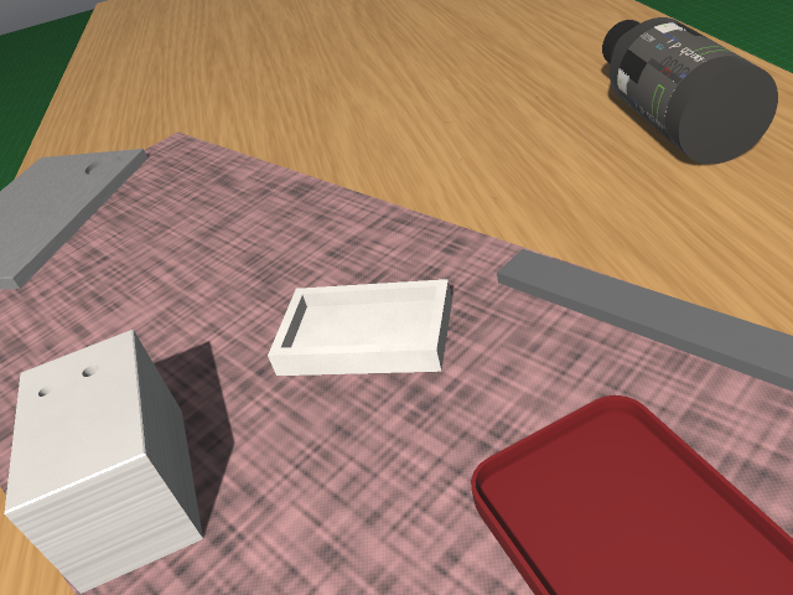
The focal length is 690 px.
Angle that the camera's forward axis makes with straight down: 52 deg
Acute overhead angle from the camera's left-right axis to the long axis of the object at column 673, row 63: 80 deg
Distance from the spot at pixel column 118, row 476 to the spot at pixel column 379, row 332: 12.7cm
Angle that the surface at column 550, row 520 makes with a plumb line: 90 deg
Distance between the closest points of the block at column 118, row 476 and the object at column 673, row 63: 27.7cm
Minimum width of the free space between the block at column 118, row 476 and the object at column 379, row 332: 4.3cm
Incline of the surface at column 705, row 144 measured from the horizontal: 90 deg
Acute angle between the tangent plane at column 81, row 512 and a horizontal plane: 90 deg
